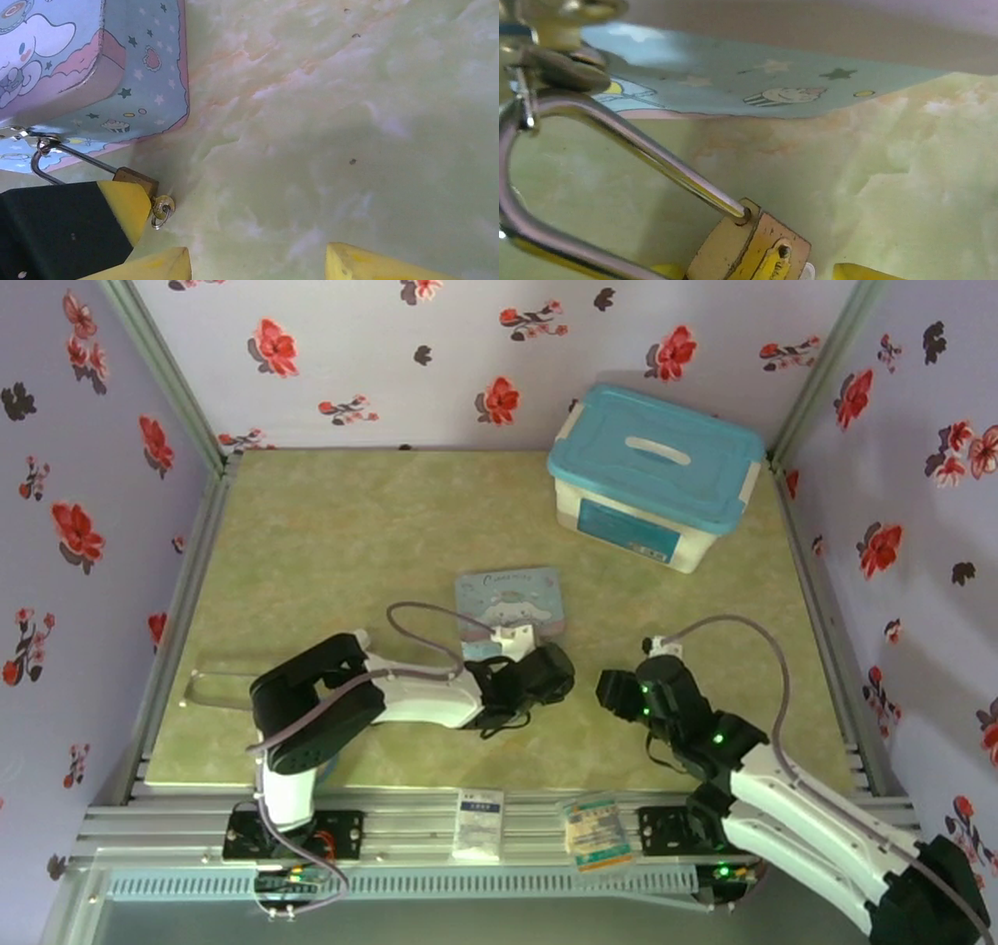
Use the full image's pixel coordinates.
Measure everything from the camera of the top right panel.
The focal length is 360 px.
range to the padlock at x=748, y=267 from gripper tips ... 1.5 centimeters
